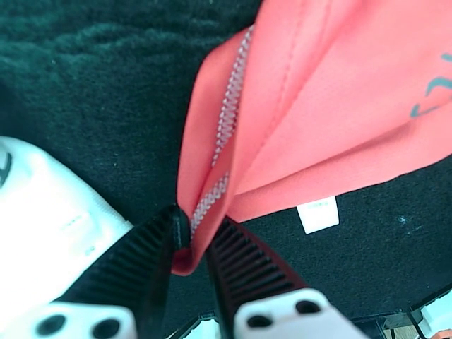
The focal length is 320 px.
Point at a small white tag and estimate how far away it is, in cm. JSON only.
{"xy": [316, 214], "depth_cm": 18.4}
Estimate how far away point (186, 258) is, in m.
0.13
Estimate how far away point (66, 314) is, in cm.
7.3
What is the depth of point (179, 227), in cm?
12.4
